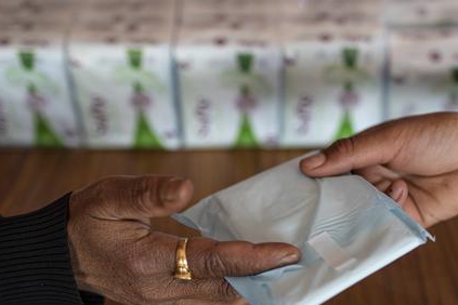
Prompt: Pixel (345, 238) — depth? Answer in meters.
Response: 0.532

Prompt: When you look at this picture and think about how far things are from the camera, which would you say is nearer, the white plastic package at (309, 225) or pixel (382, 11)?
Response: white plastic package at (309, 225)

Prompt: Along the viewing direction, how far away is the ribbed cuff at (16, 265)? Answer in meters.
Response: 0.557

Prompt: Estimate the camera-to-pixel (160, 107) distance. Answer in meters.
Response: 0.740

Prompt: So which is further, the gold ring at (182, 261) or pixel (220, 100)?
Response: pixel (220, 100)

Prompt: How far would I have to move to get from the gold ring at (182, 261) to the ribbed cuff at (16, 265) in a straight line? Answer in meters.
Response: 0.098

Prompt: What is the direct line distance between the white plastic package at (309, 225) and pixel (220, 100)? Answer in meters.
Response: 0.222

